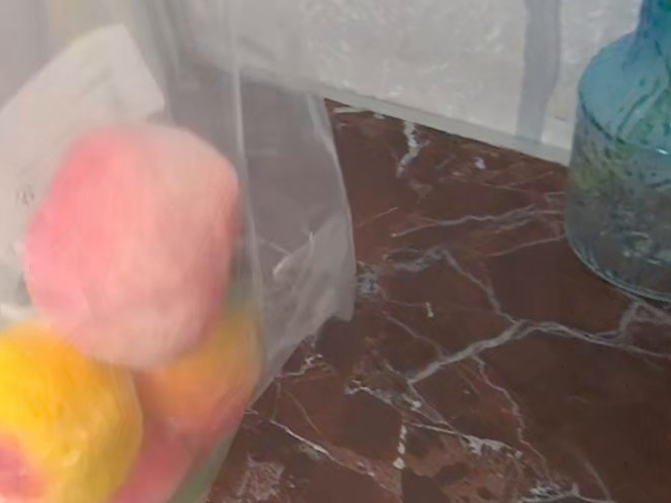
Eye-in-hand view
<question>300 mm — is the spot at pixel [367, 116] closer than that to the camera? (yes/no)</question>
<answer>no</answer>
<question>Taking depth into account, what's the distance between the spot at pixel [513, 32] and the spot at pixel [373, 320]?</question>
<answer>roughly 238 mm</answer>
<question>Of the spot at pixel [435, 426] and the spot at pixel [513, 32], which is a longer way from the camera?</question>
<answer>I'd go with the spot at pixel [513, 32].</answer>
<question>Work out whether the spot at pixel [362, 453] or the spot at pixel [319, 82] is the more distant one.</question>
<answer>I think the spot at pixel [319, 82].</answer>
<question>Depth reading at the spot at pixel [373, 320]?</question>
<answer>533 mm.</answer>
